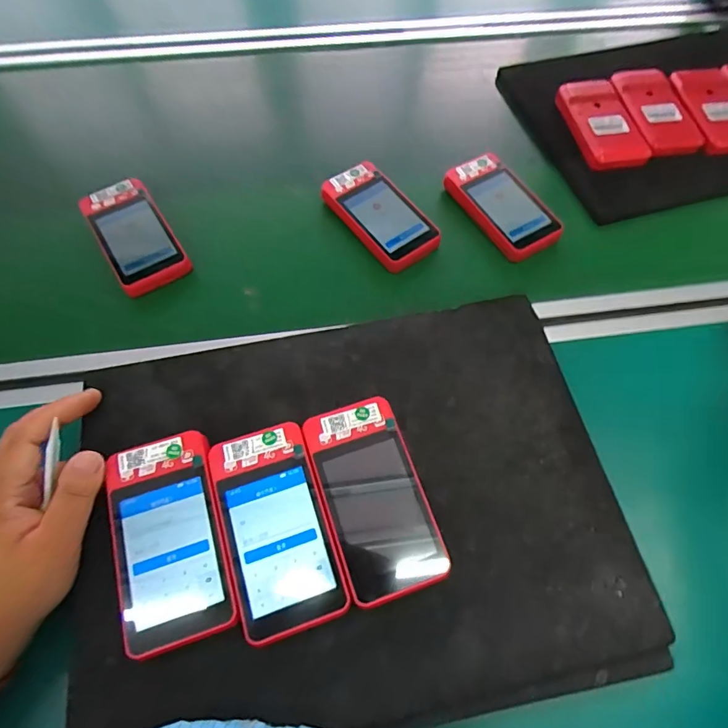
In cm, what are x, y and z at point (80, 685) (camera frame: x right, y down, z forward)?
(-16.1, 18.2, 25.8)

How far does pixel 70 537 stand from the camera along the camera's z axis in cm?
27.3

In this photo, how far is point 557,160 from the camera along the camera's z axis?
19.41 inches

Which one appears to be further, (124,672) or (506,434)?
(506,434)

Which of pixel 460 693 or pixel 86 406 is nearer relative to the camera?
pixel 460 693

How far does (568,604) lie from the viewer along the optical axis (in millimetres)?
276

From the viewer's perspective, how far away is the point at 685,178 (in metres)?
0.474

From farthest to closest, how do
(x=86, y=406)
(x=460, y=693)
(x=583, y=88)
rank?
1. (x=583, y=88)
2. (x=86, y=406)
3. (x=460, y=693)

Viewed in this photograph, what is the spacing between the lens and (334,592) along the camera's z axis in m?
0.265

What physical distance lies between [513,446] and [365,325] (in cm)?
14.2

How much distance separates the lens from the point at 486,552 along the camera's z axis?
28.7 centimetres

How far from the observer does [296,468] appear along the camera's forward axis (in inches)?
11.52

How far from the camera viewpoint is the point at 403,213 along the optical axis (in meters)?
0.443

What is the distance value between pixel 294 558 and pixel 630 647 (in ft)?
0.673

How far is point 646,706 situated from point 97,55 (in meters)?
0.819

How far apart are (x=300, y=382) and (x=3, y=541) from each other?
196mm

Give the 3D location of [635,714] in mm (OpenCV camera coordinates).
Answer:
(184, 237, 309)

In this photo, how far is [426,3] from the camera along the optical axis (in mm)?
1727

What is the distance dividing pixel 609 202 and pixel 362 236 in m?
0.252

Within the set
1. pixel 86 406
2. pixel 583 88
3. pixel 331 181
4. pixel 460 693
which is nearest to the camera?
pixel 460 693

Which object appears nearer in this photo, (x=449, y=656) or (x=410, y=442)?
(x=449, y=656)

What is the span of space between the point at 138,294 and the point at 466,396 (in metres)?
0.305

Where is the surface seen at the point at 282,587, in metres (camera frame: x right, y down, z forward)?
(-0.047, 0.130, 0.266)
